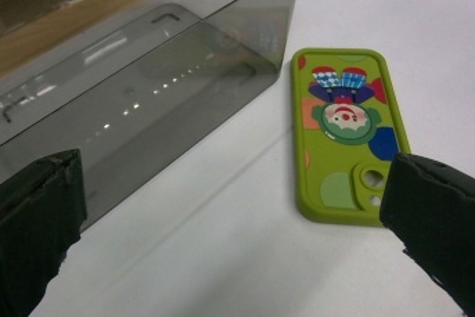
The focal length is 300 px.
What does the green phone case measure across? I need it in cm.
Approximately 7.6 centimetres.
distance camera the green phone case
I need it in cm.
Approximately 21.0 centimetres.
